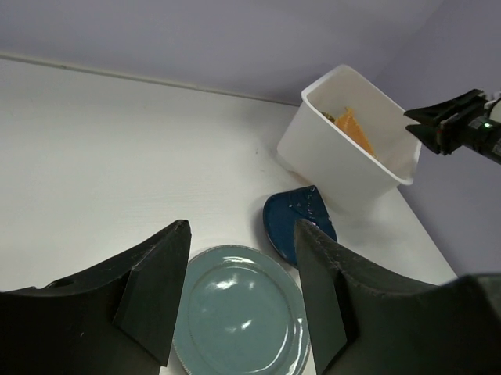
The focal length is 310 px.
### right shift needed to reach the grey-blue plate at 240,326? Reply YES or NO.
NO

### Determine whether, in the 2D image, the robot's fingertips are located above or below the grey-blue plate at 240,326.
above

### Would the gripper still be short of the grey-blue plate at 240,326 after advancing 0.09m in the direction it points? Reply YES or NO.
NO

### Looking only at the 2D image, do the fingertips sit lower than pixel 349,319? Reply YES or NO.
NO

